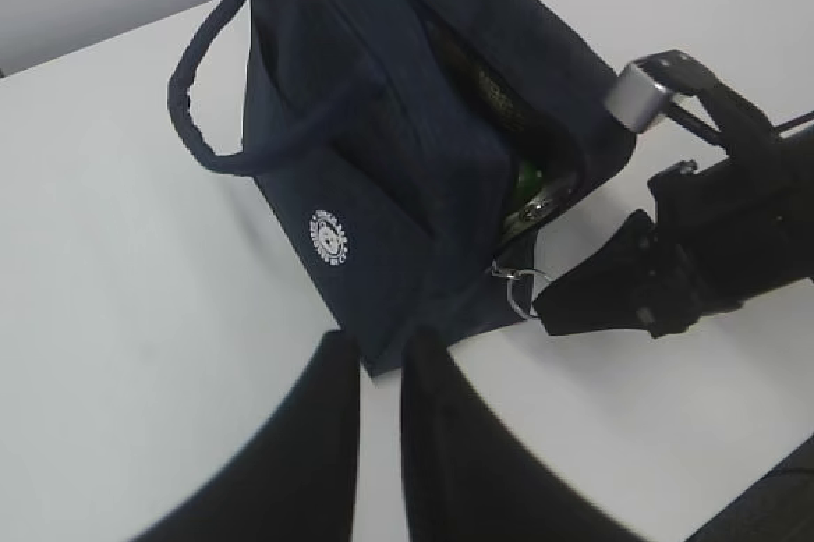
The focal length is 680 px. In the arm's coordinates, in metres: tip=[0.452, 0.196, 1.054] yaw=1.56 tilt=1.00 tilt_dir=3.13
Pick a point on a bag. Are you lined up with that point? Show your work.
Bag: at (370, 165)
Where the gripper would land, going straight down: below the image
Error right in the image: about -0.004 m
Error up in the image: about 0.170 m
Image right, in the arm's axes = (cos(yaw), sin(yaw)) = (cos(1.56), sin(1.56)) = (0.011, 1.000)
Image up, in the arm's axes = (-sin(yaw), cos(yaw)) = (-1.000, 0.011)
Move = error right * image right + error up * image up = -0.004 * (0.011, 1.000) + 0.170 * (-1.000, 0.011) = (-0.170, -0.002) m
New position = tip + move = (0.452, 0.196) + (-0.170, -0.002) = (0.282, 0.194) m
Distance to move = sqrt((-0.170)^2 + (-0.002)^2) = 0.170 m
Lined up (within 0.02 m)? 0.170 >= 0.02, so no
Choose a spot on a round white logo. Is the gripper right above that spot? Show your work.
Round white logo: at (329, 237)
Where the gripper would land, going straight down: below the image
Error right in the image: about -0.026 m
Error up in the image: about 0.171 m
Image right, in the arm's axes = (cos(yaw), sin(yaw)) = (cos(1.56), sin(1.56)) = (0.011, 1.000)
Image up, in the arm's axes = (-sin(yaw), cos(yaw)) = (-1.000, 0.011)
Move = error right * image right + error up * image up = -0.026 * (0.011, 1.000) + 0.171 * (-1.000, 0.011) = (-0.171, -0.024) m
New position = tip + move = (0.452, 0.196) + (-0.171, -0.024) = (0.281, 0.172) m
Distance to move = sqrt((-0.171)^2 + (-0.024)^2) = 0.173 m
Lined up (within 0.02 m)? 0.173 >= 0.02, so no
